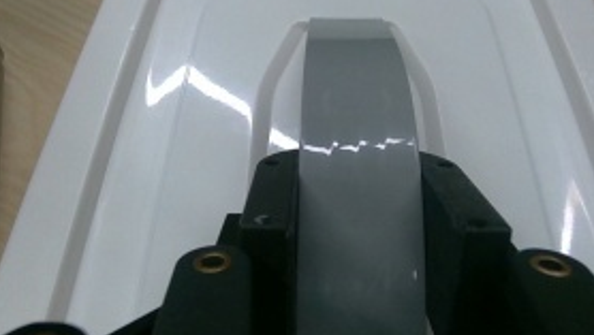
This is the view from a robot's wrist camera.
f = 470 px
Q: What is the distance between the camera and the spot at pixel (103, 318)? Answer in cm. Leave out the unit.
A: 13.6
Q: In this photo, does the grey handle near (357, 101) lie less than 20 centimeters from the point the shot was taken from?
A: Yes.
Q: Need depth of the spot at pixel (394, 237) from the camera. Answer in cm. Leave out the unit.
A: 8.7
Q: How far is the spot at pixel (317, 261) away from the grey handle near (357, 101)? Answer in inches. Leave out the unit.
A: 1.5
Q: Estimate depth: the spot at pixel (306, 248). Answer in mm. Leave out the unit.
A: 87
